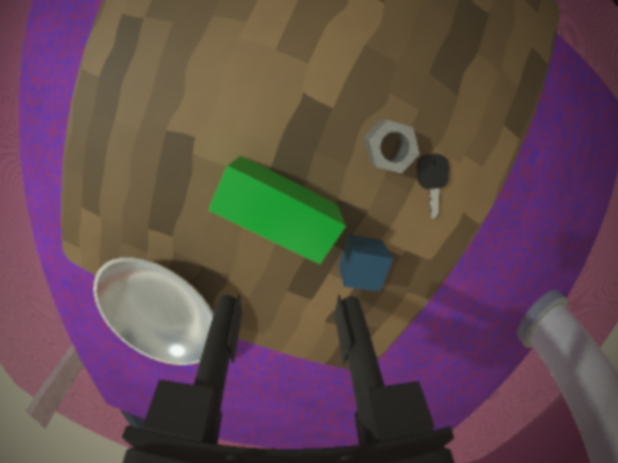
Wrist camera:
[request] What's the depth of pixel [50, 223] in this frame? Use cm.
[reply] 19.4 cm
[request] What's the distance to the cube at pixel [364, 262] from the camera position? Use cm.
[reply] 18.6 cm
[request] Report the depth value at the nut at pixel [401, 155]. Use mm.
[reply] 176 mm
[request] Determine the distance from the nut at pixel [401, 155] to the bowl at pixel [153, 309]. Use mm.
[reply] 264 mm
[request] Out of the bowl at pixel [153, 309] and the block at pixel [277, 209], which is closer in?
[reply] the block
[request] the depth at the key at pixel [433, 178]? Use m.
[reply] 0.188 m
